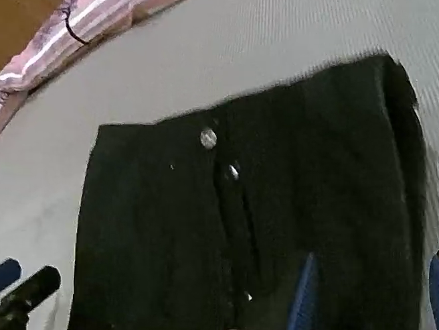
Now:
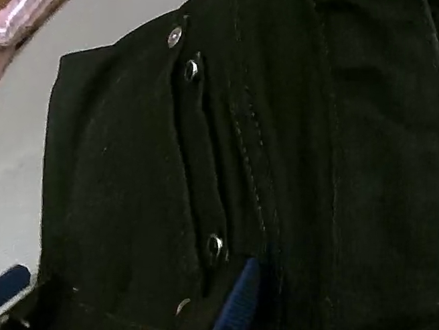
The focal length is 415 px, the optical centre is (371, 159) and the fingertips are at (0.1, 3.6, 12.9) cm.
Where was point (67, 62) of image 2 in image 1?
[105, 132]
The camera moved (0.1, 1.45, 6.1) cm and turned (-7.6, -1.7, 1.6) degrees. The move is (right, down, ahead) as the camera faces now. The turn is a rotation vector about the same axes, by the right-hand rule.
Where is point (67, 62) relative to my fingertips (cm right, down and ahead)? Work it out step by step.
Match in image 1: (105, 132)
Lens distortion: too large to triangulate
Depth by eye ≈ 22.5 cm
Right of the camera ≈ -21.0 cm
Down from the camera ≈ -6.7 cm
Offset = (right, down, depth) − fingertips = (-21.0, -6.7, 22.5) − (0.1, 3.6, 12.9) = (-21.1, -10.3, 9.6) cm
Between the fingers? no
